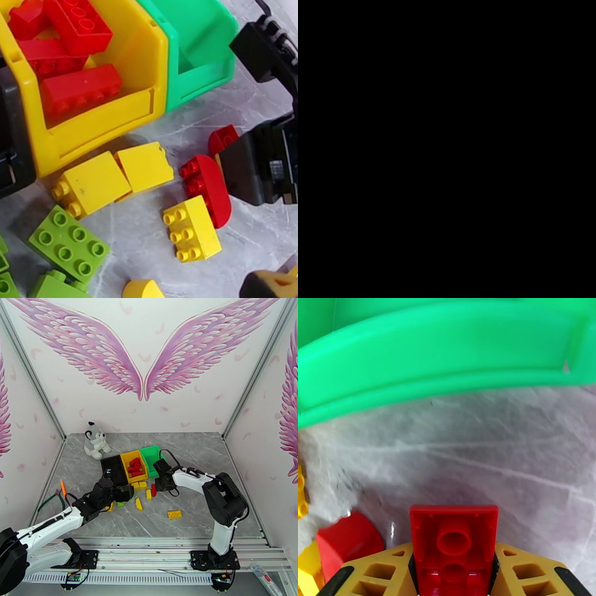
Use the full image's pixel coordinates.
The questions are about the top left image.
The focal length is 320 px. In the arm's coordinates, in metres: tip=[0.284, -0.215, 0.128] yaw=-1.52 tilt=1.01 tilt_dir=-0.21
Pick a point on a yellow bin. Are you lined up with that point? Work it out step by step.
Yellow bin: at (98, 123)
Going straight down, the gripper lands at: (50, 288)
Error right in the image ≈ 0.025 m
Error up in the image ≈ 0.109 m
Image right, in the arm's axes = (cos(yaw), sin(yaw)) = (cos(-1.52), sin(-1.52)) = (0.051, -0.999)
Image up, in the arm's axes = (-sin(yaw), cos(yaw)) = (0.999, 0.051)
Move = error right × image right + error up × image up = 0.025 × (0.051, -0.999) + 0.109 × (0.999, 0.051) = (0.110, -0.019) m
Target = tip + move = (0.284, -0.215) + (0.110, -0.019) = (0.394, -0.234) m
Distance to move = √(0.110² + (-0.019)²) = 0.112 m
Lined up (within 0.02 m)? 0.112 ≥ 0.02, so no
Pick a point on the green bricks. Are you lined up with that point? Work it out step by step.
Green bricks: at (70, 243)
Going straight down, the gripper lands at: (50, 288)
Error right in the image ≈ 0.015 m
Error up in the image ≈ 0.030 m
Image right, in the arm's axes = (cos(yaw), sin(yaw)) = (cos(-1.52), sin(-1.52)) = (0.051, -0.999)
Image up, in the arm's axes = (-sin(yaw), cos(yaw)) = (0.999, 0.051)
Move = error right × image right + error up × image up = 0.015 × (0.051, -0.999) + 0.030 × (0.999, 0.051) = (0.031, -0.013) m
Target = tip + move = (0.284, -0.215) + (0.031, -0.013) = (0.315, -0.228) m
Distance to move = √(0.031² + (-0.013)²) = 0.034 m
Lined up (within 0.02 m)? 0.034 ≥ 0.02, so no
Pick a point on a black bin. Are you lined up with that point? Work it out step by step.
Black bin: at (6, 99)
Going straight down, the gripper lands at: (50, 288)
Error right in the image ≈ -0.040 m
Error up in the image ≈ 0.092 m
Image right, in the arm's axes = (cos(yaw), sin(yaw)) = (cos(-1.52), sin(-1.52)) = (0.051, -0.999)
Image up, in the arm's axes = (-sin(yaw), cos(yaw)) = (0.999, 0.051)
Move = error right × image right + error up × image up = -0.040 × (0.051, -0.999) + 0.092 × (0.999, 0.051) = (0.090, 0.045) m
Target = tip + move = (0.284, -0.215) + (0.090, 0.045) = (0.374, -0.170) m
Distance to move = √(0.090² + 0.045²) = 0.101 m
Lined up (within 0.02 m)? 0.101 ≥ 0.02, so no
